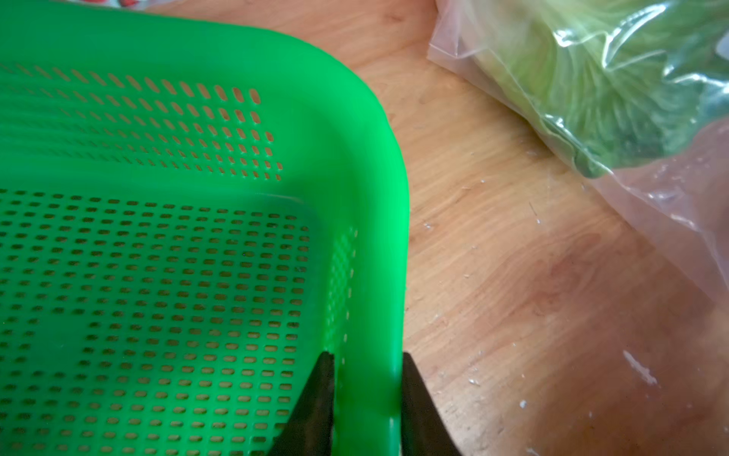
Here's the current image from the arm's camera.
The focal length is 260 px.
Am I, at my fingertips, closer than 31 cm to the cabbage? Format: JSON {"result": true}
